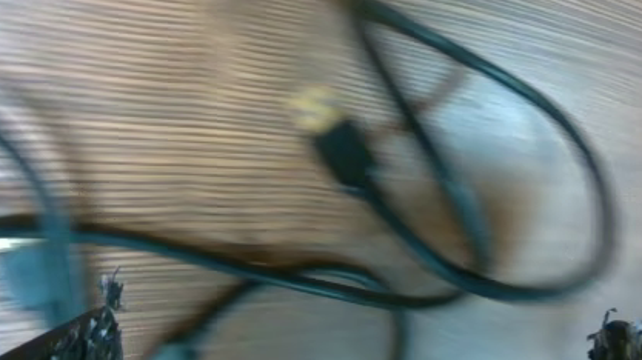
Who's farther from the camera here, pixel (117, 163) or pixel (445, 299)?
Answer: Pixel (445, 299)
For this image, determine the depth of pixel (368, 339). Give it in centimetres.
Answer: 22.2 cm
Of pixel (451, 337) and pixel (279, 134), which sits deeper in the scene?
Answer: Pixel (451, 337)
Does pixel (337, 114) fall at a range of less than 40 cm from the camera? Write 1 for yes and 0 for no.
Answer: 1
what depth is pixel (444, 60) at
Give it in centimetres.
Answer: 19.4 cm
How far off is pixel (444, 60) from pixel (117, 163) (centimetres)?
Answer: 12.4 cm
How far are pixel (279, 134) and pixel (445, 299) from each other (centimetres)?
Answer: 11.7 cm
